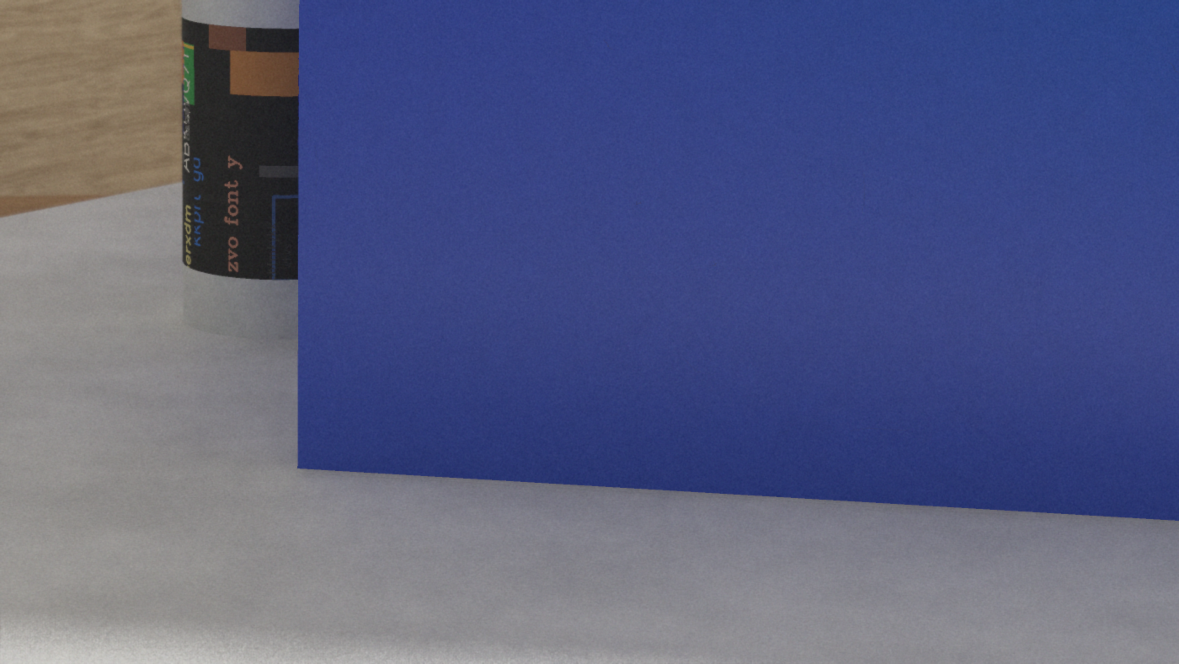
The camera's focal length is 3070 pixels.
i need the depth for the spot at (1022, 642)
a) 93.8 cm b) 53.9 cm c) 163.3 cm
b) 53.9 cm

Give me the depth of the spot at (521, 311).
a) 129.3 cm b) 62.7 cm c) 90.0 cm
b) 62.7 cm

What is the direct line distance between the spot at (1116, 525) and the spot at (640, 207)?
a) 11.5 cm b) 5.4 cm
a) 11.5 cm

